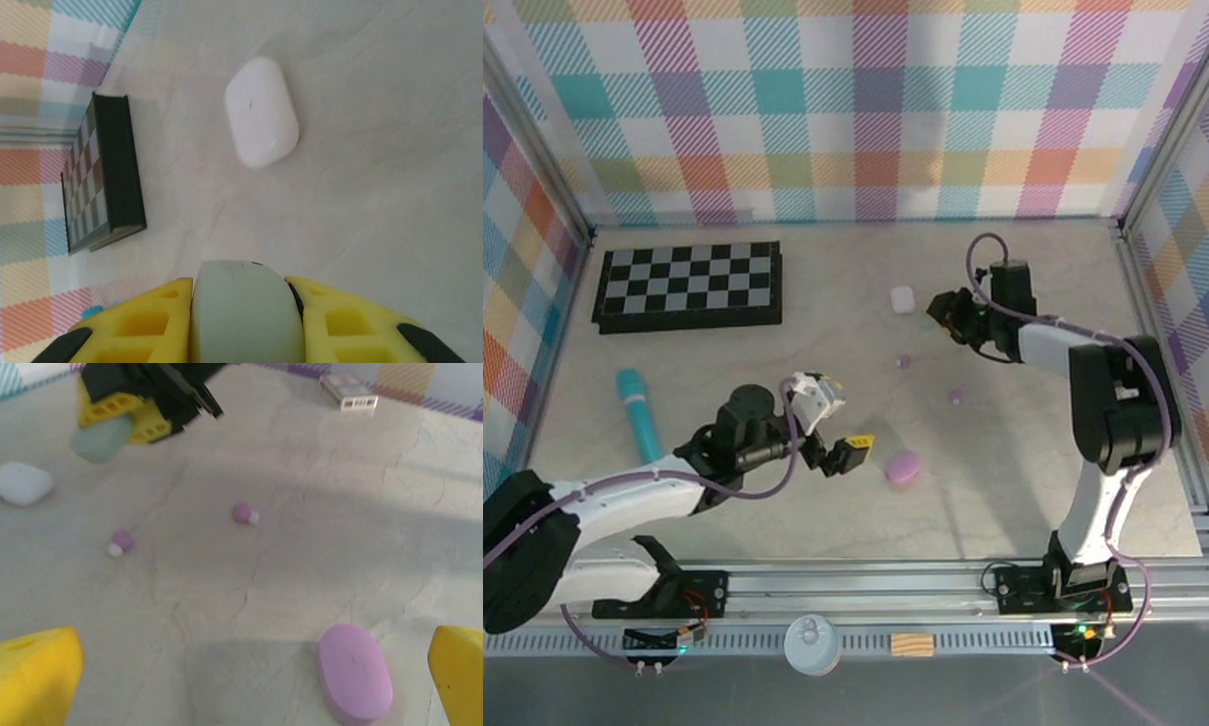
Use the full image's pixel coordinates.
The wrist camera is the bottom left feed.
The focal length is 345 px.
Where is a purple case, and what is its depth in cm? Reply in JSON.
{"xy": [355, 671], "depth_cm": 21.6}
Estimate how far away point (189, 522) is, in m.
0.331
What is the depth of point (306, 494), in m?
0.370
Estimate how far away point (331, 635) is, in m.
0.230
